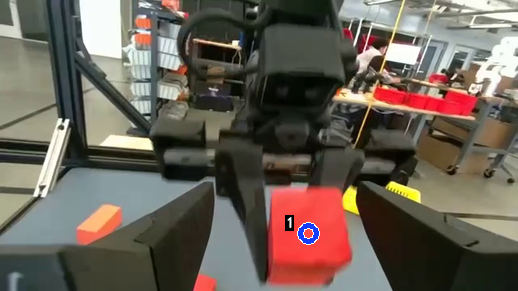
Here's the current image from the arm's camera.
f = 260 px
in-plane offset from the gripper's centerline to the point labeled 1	Right 0.008 m and down 0.010 m
